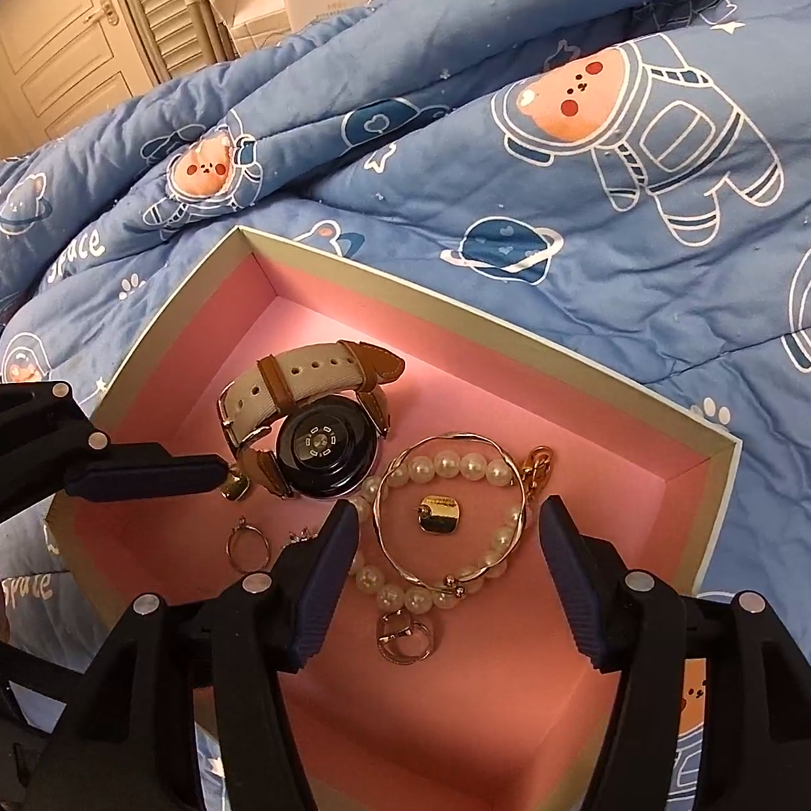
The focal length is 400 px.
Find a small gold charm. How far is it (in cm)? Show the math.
Pixel: (438, 514)
Edges: (417, 515), (460, 515)
Size in pixels = 460 - 417 = 43 px
Real size ~ 1.5 cm
Distance from the camera = focal length * real size / size in pixels = 400 * 1.5 / 43 = 14.0 cm
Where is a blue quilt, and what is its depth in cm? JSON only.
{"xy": [582, 235], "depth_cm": 15.4}
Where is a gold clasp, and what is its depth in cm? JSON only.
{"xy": [404, 637], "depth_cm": 11.9}
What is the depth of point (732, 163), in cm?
9.3
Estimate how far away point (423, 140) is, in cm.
15.4
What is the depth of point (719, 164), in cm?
9.7
